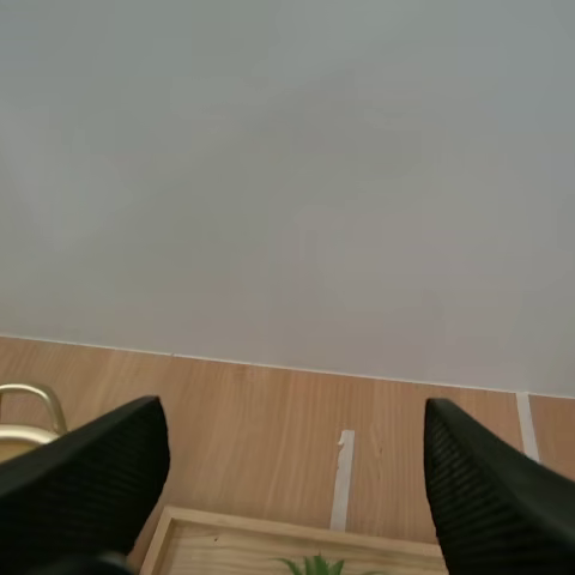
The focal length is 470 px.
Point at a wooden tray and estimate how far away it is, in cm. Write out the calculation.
Position in the image: (194, 542)
Endpoints: (152, 540), (398, 540)
Size in pixels = 398 - 152 = 246 px
Physical size ≈ 17.7 cm
Depth = focal length · physical size / size in pixels = 470 · 17.7 / 246 = 33.8 cm
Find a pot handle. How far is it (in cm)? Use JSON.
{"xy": [46, 394], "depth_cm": 33.6}
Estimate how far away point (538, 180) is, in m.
0.274
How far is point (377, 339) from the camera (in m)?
0.411
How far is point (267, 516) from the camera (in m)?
0.366
